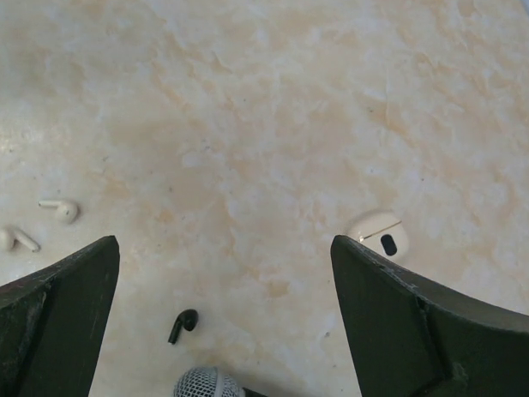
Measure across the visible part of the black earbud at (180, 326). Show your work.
Physical span ≈ 2.9 cm
Edge pixels: (169, 338), (196, 311)
Span in the image = √((196 - 169)² + (338 - 311)²) = 38 px
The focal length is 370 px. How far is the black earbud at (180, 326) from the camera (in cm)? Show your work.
Distance = focal length · physical span / span in the image = 370 · 2.9 / 38 = 28.2 cm
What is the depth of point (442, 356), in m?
0.071
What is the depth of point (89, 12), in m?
0.347
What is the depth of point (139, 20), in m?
0.354
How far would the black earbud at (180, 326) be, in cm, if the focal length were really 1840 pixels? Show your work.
Distance = focal length · physical span / span in the image = 1840 · 2.9 / 38 = 140.4 cm
